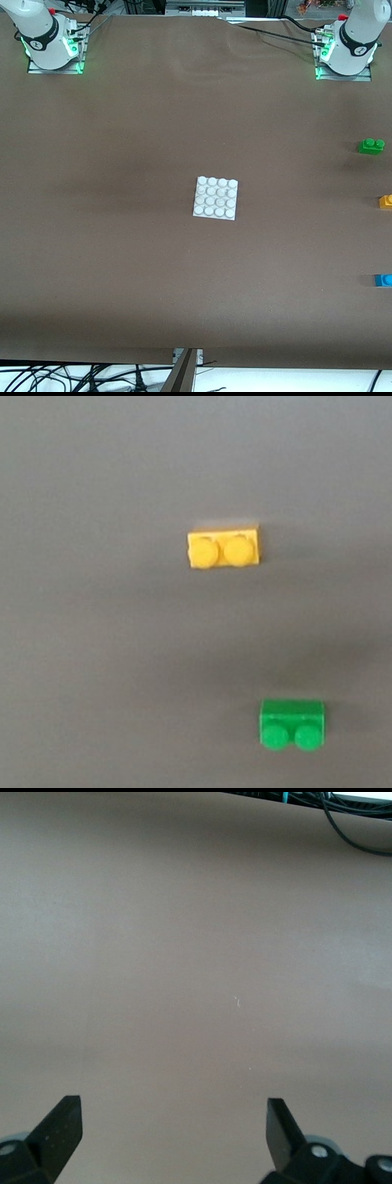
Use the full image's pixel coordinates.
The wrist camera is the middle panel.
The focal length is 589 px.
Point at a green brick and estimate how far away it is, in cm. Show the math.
Location: (292, 726)
Endpoints: (259, 725), (326, 725)
Span in the image = 326 - 259 = 67 px
Real span ≈ 6.4 cm
Depth = focal length · real span / span in the image = 589 · 6.4 / 67 = 56.3 cm
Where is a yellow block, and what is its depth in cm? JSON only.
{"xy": [224, 548], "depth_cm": 52.1}
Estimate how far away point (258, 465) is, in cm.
54.2
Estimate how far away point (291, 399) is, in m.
0.524
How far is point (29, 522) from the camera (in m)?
0.569
